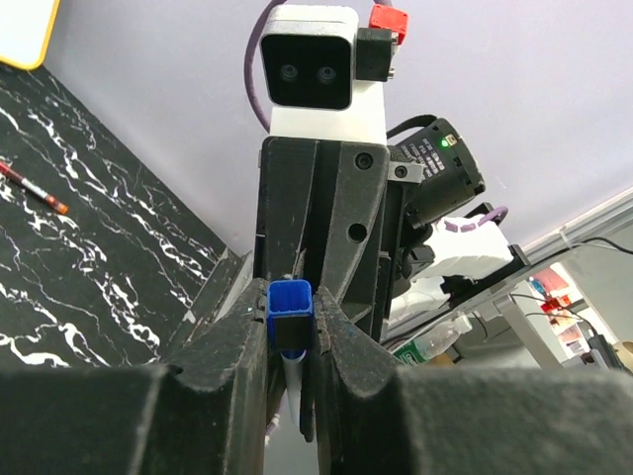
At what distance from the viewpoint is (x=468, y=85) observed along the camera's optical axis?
63.4 centimetres

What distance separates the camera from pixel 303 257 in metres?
0.180

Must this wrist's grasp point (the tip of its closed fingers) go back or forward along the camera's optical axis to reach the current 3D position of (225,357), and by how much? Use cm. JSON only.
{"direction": "back", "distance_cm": 6.8}

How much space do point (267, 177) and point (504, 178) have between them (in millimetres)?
596

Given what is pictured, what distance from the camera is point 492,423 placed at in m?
0.032

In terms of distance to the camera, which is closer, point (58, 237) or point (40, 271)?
point (40, 271)

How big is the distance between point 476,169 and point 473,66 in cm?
42.5

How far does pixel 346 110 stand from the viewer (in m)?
0.208

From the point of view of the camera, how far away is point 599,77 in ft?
2.000

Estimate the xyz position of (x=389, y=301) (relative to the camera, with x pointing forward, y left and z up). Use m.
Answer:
(0.214, -0.036, -0.032)

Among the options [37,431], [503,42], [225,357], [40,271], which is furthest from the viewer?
[503,42]

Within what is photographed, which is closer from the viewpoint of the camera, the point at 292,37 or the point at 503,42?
the point at 292,37

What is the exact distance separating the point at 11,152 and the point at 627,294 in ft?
10.457

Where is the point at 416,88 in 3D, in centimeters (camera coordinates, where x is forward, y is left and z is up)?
(64.2, -14.8, 22.1)

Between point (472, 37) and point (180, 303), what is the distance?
55.2 cm

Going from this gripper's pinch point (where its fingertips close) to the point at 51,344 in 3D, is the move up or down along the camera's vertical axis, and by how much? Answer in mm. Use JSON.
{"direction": "down", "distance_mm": 89}

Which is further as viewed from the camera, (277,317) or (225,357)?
(277,317)

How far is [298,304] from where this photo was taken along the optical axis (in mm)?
122

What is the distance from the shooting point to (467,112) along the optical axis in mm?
648

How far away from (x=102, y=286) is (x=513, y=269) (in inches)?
19.36

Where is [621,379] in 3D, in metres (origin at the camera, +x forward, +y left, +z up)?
(0.035, -0.024, -0.011)

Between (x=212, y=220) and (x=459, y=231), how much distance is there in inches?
18.60

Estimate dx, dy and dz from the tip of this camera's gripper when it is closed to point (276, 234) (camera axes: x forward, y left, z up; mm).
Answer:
(31, 8, 21)

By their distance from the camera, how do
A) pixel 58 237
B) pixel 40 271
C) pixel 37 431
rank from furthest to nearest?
1. pixel 58 237
2. pixel 40 271
3. pixel 37 431

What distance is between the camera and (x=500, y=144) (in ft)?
2.189

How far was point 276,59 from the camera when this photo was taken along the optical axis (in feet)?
0.628

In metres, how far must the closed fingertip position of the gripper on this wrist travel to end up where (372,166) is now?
0.071
